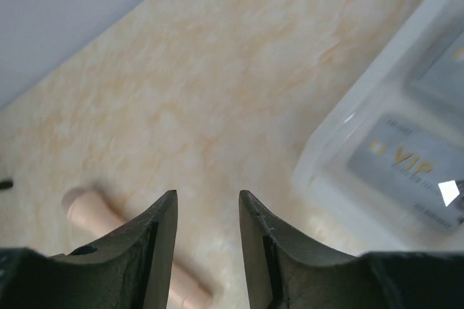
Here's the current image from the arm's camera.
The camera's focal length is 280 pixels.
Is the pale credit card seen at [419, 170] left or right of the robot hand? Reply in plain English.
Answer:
Looks like right.
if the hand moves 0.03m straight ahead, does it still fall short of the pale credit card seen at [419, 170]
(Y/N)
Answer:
Y.
